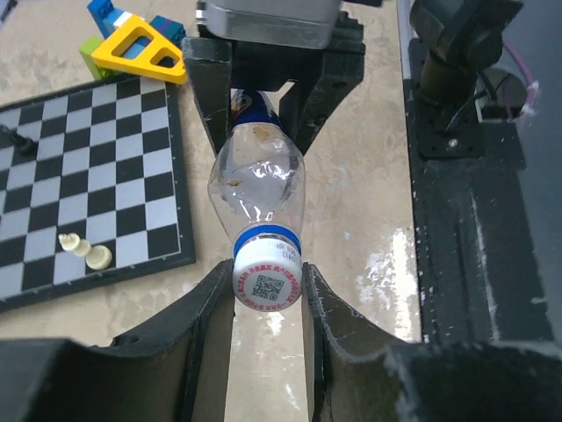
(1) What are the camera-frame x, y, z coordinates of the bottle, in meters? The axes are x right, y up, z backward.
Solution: (-0.014, 0.016, -0.167)
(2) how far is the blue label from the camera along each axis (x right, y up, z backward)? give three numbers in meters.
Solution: (-0.022, 0.068, -0.219)
